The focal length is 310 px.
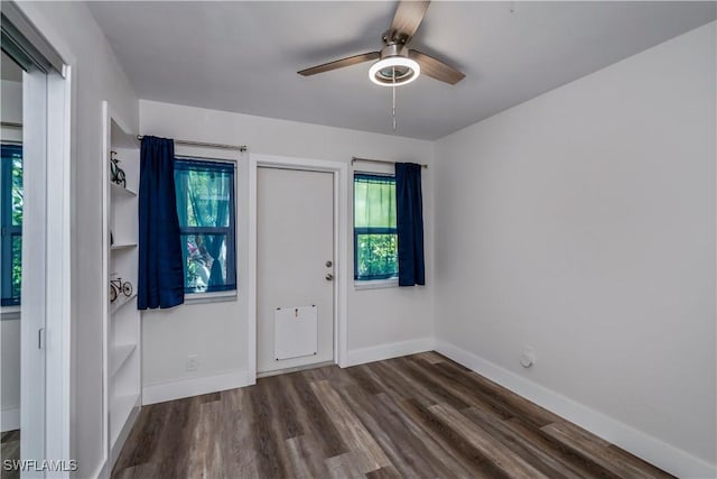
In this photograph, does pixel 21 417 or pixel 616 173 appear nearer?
pixel 21 417

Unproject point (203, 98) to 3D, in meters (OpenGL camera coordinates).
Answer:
(-1.25, 1.14, -2.54)

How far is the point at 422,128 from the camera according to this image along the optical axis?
329cm

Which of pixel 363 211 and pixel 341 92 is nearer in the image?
pixel 341 92

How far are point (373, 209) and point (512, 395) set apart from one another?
215 centimetres

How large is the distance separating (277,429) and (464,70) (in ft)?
9.14

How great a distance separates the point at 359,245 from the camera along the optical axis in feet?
11.1

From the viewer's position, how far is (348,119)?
9.93 feet

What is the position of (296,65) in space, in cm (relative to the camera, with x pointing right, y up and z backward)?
(-41, 114, -207)

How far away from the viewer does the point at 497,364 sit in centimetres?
290

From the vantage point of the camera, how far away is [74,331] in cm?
137

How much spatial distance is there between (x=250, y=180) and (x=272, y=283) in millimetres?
1006

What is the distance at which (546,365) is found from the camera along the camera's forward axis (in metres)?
2.49

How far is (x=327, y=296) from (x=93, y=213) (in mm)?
2140

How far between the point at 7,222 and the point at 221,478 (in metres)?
1.62

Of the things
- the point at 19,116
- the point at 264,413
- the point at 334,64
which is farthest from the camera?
the point at 264,413

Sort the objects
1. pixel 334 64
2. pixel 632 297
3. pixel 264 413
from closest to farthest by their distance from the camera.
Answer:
1. pixel 334 64
2. pixel 632 297
3. pixel 264 413

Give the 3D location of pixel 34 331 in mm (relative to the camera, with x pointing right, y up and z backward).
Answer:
(-1279, -362, -1242)

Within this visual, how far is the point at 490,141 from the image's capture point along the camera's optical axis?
2.98 metres

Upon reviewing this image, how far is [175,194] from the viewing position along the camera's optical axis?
8.34ft

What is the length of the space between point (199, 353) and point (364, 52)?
106 inches

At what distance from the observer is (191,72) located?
215cm

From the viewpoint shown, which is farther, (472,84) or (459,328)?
(459,328)
